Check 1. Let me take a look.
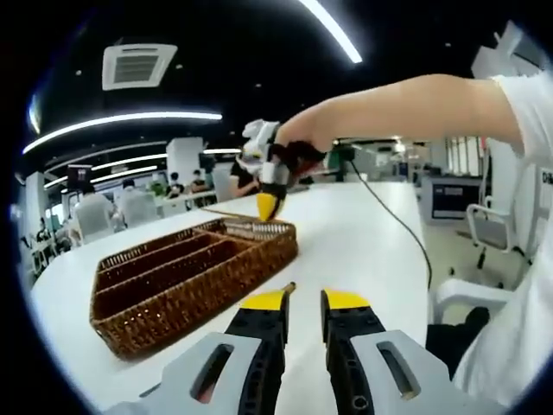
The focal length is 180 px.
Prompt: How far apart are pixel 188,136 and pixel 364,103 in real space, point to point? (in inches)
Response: 174.5 in

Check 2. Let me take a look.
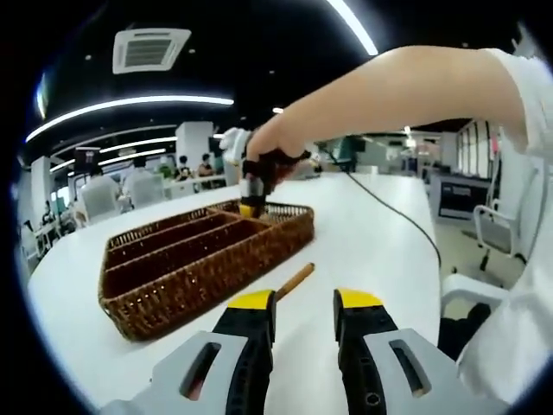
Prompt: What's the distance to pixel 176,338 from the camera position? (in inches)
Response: 4.4 in

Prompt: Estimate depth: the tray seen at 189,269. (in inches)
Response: 5.7 in

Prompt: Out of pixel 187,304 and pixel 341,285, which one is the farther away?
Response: pixel 341,285

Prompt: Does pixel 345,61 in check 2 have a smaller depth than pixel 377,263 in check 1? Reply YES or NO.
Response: NO

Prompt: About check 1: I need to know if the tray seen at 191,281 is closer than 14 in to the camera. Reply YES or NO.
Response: YES

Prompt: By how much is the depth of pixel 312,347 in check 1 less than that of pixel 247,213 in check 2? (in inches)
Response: 8.3 in

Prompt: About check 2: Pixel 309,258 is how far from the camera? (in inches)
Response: 10.2 in

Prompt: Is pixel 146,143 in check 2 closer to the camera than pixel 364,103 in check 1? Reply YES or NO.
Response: NO

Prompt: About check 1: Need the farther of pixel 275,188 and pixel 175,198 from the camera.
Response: pixel 175,198

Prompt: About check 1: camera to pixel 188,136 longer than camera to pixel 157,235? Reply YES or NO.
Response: YES

